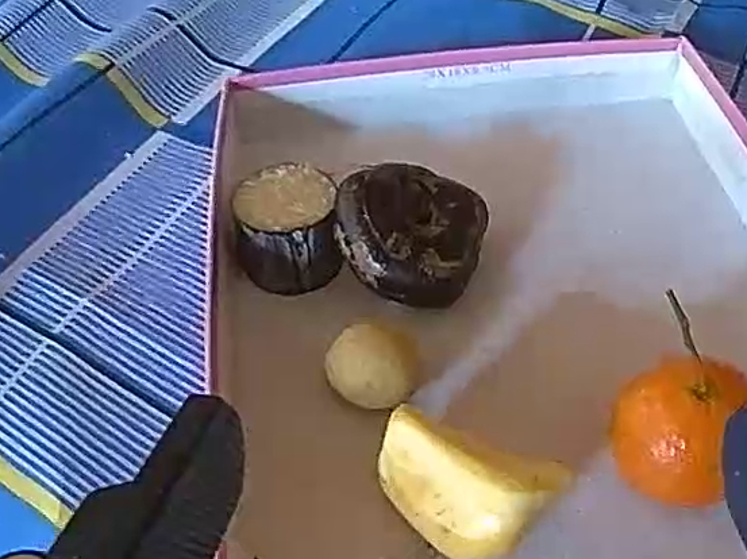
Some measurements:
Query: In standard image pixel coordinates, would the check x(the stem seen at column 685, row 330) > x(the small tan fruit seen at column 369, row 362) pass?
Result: yes
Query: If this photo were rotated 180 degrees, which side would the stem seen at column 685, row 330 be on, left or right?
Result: left
